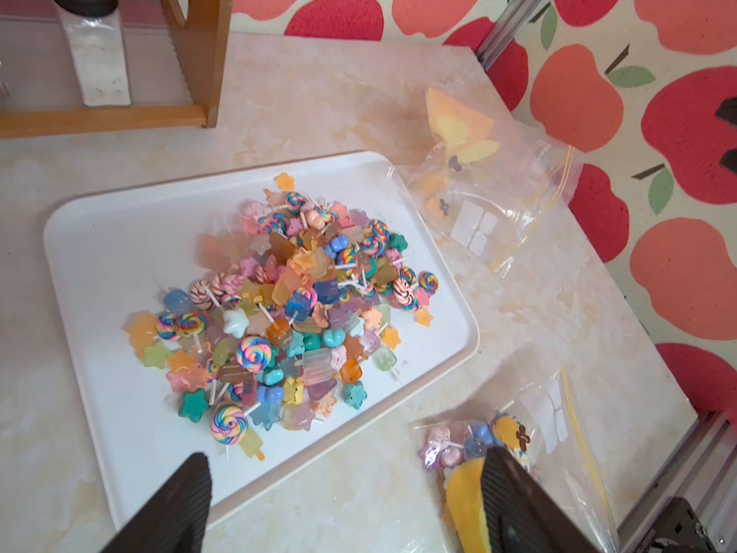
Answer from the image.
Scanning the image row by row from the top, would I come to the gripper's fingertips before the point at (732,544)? yes
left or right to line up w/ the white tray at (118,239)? left
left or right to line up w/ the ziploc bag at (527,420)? right
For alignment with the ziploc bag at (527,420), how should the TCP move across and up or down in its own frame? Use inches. 7.4 to the right; 8.3 down
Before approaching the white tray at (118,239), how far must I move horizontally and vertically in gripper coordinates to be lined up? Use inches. 7.7 to the left; 1.6 down
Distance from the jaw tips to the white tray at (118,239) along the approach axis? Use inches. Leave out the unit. 9.1
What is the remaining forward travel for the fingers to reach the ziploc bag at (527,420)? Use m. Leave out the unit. 0.197
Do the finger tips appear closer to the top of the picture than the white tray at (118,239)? no
